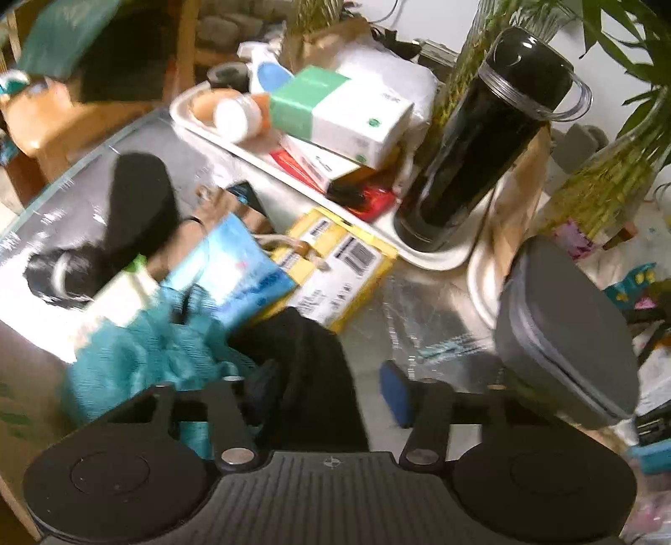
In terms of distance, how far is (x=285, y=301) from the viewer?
226mm

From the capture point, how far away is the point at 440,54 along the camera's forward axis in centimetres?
55.7

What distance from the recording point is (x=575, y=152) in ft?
1.403

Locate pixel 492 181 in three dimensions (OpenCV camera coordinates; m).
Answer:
(0.135, -0.092, 0.228)

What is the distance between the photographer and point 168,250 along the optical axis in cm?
24.5

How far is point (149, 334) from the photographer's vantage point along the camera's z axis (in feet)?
0.462

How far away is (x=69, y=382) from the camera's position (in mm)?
124

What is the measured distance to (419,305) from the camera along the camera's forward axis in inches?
11.64

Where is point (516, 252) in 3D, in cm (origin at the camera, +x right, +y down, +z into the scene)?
(18.8, -4.0, 27.9)

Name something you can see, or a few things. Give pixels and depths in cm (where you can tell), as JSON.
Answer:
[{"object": "teal mesh puff", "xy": [139, 361]}, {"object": "grey case", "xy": [566, 336], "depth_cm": 21.8}, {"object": "black flask", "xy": [474, 147], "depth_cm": 20.5}, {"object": "blue pouch", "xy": [243, 268], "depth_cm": 22.2}]

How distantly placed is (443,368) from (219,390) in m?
0.233

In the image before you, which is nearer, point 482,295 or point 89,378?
point 89,378

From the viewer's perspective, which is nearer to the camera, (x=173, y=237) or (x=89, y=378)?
(x=89, y=378)

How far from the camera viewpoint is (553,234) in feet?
1.128

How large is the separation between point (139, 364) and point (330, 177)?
0.244m

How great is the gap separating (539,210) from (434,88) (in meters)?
0.232

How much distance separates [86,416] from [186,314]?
0.271 ft

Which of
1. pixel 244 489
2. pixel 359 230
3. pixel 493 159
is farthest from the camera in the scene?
pixel 359 230
